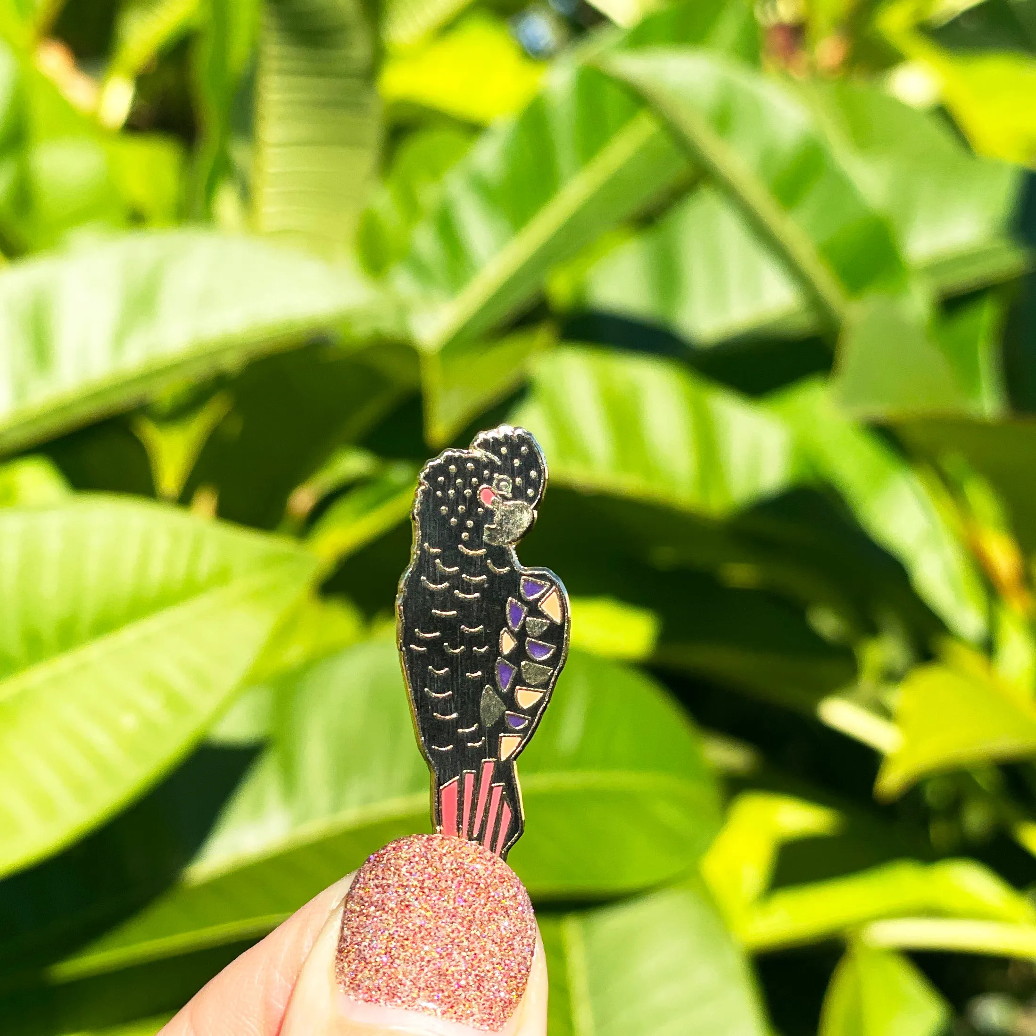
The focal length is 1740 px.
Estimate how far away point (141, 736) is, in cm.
13.7
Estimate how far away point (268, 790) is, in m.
0.155
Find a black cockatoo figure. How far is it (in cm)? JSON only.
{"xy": [480, 630], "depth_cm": 12.5}
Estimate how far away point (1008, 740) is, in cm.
15.2
